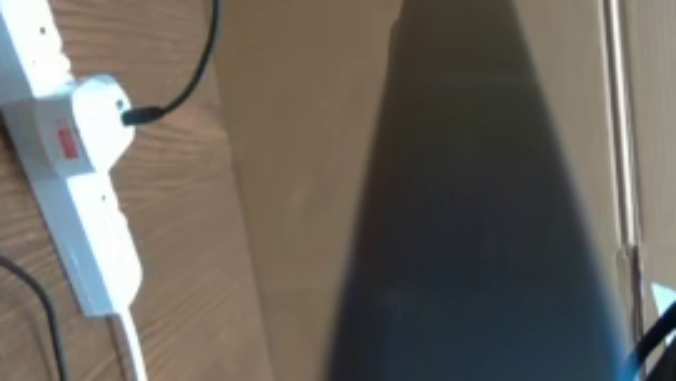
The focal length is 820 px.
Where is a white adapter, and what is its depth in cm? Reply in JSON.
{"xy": [61, 111], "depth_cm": 45.3}
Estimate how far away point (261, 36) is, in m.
0.89
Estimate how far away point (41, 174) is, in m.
0.48
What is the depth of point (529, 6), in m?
0.87
